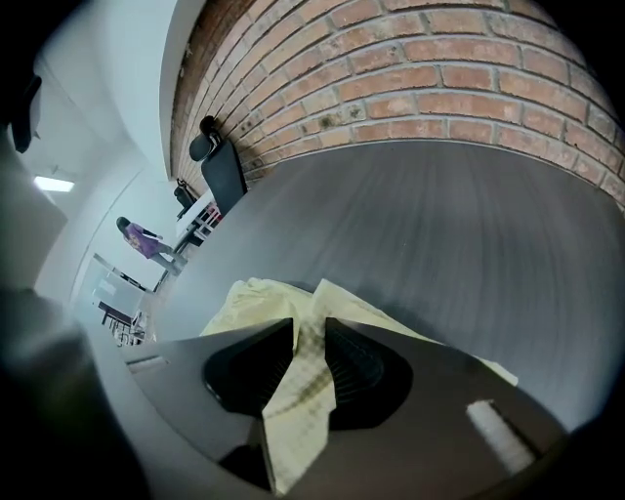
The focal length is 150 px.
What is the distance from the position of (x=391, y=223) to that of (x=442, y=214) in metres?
0.070

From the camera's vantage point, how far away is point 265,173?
724 mm

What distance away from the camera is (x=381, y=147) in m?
0.307

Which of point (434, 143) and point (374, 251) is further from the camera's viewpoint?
point (434, 143)

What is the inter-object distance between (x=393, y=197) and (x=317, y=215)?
0.409 ft

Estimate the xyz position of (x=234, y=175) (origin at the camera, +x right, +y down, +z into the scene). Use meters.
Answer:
(-0.349, -0.324, 0.599)

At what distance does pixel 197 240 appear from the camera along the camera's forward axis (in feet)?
2.957

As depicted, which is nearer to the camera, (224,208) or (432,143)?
(432,143)

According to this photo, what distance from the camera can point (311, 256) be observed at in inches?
7.99

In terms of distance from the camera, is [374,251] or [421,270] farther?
[374,251]

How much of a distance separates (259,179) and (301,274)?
0.797m

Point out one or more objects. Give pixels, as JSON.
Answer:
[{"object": "brick wall", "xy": [439, 78]}, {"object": "pants", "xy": [293, 391]}]

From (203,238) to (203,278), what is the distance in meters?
0.836

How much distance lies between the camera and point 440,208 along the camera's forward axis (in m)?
0.154

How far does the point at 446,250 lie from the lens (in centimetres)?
12.5

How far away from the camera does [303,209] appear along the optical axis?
11.12 inches

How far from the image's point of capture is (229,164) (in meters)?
0.576

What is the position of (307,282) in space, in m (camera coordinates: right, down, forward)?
(-0.005, 0.046, 0.180)
